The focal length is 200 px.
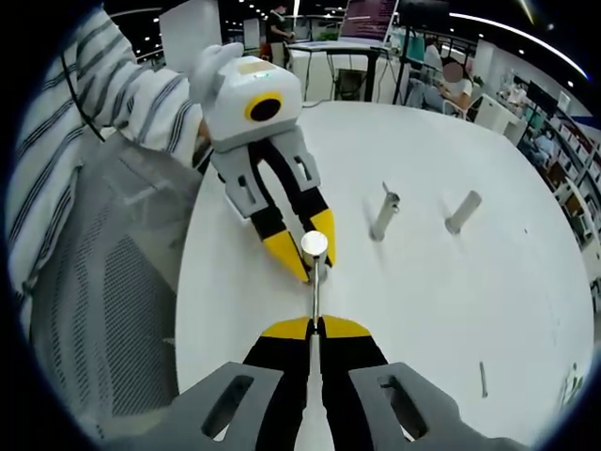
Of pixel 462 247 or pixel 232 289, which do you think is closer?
pixel 232 289

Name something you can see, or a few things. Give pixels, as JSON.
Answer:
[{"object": "spare cotter pin", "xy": [484, 379]}]

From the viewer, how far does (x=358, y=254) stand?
8.16 inches

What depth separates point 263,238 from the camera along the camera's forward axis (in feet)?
0.49

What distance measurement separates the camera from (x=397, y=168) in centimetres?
29.3

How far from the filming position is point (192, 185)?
265mm

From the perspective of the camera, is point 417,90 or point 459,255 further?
point 417,90

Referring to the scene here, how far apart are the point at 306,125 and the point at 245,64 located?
297mm

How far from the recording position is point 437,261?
199 millimetres

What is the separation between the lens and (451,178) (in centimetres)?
28.7

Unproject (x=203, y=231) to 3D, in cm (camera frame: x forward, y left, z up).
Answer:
(22.4, 13.4, -0.3)

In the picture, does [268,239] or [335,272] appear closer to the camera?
[268,239]

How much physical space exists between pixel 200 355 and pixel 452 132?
0.71 meters

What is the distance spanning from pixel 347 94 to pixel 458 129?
1.95 meters

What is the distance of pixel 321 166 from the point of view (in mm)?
291

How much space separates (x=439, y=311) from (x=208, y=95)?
0.28m

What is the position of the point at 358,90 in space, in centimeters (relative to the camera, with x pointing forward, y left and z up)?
(182.4, -54.6, 157.7)

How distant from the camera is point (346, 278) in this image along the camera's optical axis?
0.19 metres
